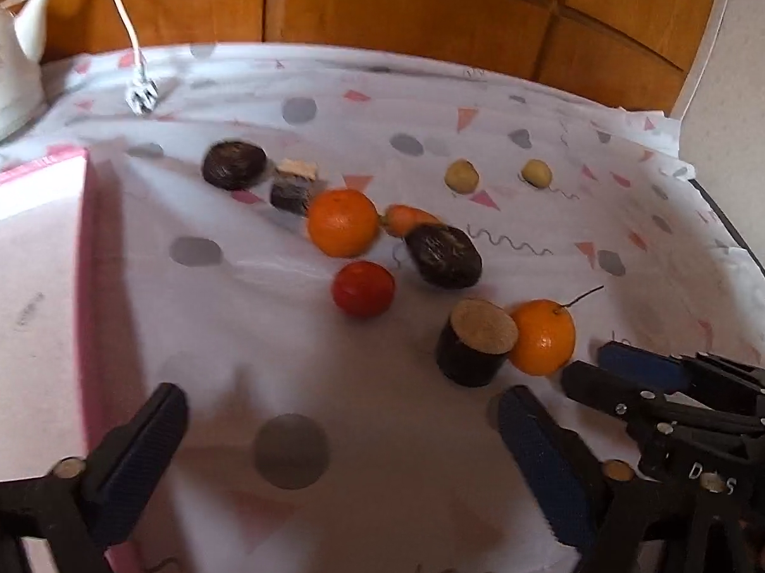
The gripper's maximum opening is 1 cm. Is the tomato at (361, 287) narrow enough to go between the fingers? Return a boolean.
False
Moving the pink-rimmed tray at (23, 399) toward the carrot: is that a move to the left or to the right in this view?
Right
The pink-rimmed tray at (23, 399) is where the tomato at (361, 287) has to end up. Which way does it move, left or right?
Left
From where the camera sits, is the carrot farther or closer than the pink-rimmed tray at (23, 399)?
Farther
